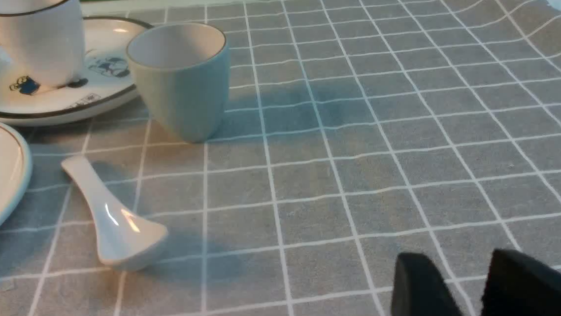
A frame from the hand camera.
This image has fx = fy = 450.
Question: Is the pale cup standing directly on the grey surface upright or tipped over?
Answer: Upright.

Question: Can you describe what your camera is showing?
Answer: A white spoon, a pale cup and some other white dishes sit on the left of a grey surface with a grid of white lines, with dark gripper fingertips at the lower right.

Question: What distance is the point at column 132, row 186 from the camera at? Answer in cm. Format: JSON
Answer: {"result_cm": 32.4}

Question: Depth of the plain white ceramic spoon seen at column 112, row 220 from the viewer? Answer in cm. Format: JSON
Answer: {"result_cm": 28.9}

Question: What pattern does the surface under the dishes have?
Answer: It has a grid of thin white lines on grey.

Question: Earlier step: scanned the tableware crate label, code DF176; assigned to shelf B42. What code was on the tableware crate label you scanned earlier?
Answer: DF176

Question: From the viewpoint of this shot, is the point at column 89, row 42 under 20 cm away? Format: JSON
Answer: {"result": false}

